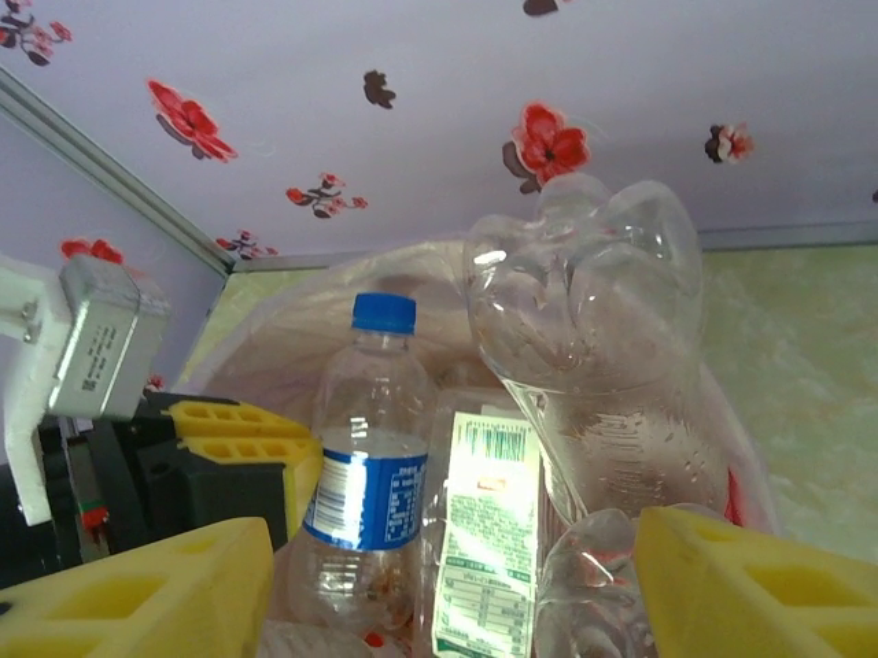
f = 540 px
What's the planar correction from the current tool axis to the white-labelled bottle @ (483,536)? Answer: You'd move 1.5 cm right and 9.7 cm down.
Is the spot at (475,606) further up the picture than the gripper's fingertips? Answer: No.
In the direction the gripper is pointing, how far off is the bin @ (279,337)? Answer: That'd be 18.4 cm.
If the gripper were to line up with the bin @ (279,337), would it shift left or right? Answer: The bin @ (279,337)? left.
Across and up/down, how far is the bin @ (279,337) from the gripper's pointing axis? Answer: The gripper should go 8.8 cm left and 5.0 cm down.
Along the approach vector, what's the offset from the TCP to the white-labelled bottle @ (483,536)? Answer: It's 9.4 cm.
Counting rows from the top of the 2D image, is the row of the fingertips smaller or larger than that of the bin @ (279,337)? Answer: The row number is larger for the fingertips.
